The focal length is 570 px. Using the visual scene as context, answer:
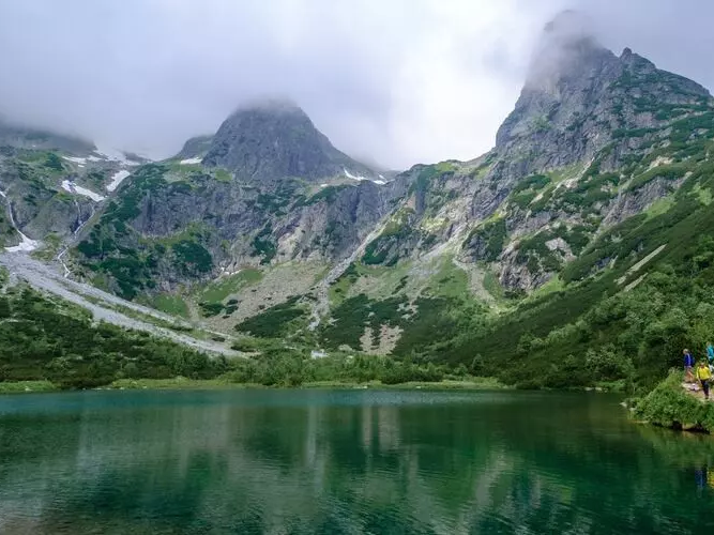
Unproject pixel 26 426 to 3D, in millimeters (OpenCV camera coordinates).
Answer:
(-29430, 14232, 53060)

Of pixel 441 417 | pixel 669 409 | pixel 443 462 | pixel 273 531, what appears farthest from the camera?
pixel 441 417

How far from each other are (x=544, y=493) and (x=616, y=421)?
98.9 feet

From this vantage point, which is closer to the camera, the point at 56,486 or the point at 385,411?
the point at 56,486

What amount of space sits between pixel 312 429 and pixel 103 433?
1679cm

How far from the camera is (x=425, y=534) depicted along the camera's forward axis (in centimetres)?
1800

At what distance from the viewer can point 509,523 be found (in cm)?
1855

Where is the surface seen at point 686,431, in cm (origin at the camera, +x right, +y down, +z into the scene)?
(2164, 1075, 3574)

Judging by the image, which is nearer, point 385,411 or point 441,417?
point 441,417

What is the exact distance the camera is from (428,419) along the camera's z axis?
5818cm

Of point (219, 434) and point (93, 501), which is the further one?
point (219, 434)

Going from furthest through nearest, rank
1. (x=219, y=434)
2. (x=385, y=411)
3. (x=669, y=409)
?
(x=385, y=411), (x=219, y=434), (x=669, y=409)

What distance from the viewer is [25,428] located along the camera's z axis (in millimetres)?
51176

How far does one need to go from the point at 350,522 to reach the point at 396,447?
18.4 meters

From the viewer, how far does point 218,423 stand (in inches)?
2218

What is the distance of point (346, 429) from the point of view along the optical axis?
50.4m

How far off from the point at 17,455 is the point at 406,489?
25.3m

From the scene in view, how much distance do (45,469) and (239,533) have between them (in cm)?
1784

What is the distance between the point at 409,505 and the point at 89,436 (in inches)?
1306

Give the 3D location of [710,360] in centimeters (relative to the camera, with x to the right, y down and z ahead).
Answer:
(2470, 645, 3797)

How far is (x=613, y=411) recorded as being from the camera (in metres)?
59.3

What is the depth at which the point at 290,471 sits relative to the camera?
30.0 m

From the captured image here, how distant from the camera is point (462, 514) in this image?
2033 centimetres
